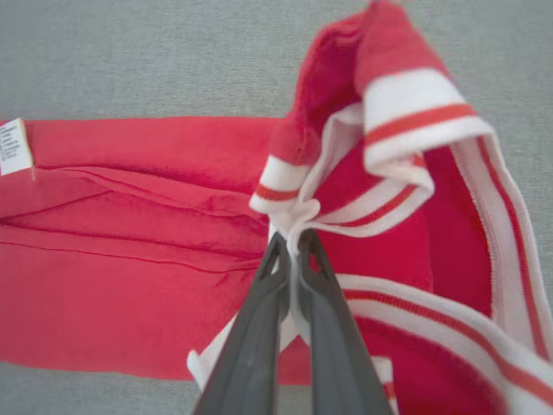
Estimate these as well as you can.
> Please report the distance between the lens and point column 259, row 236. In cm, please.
roughly 17.1 cm
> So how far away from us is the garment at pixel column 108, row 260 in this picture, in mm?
roughly 180 mm
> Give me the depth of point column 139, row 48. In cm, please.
roughly 22.5 cm
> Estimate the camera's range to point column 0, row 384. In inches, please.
roughly 7.3 in
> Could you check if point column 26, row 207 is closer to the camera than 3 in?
no
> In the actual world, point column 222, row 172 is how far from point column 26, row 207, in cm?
roughly 12.9 cm
